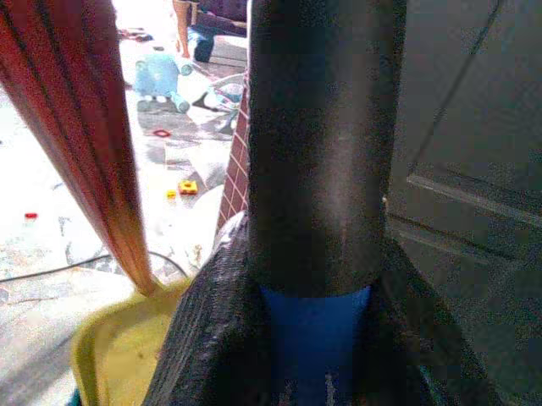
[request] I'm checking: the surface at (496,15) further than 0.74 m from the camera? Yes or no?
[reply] No
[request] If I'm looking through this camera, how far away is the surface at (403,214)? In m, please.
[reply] 0.605
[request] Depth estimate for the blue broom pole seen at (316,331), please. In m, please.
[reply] 0.061
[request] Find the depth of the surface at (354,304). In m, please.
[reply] 0.061
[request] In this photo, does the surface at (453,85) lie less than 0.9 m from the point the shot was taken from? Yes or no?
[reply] Yes
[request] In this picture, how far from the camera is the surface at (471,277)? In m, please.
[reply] 0.634
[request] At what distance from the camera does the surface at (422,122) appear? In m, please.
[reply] 0.523
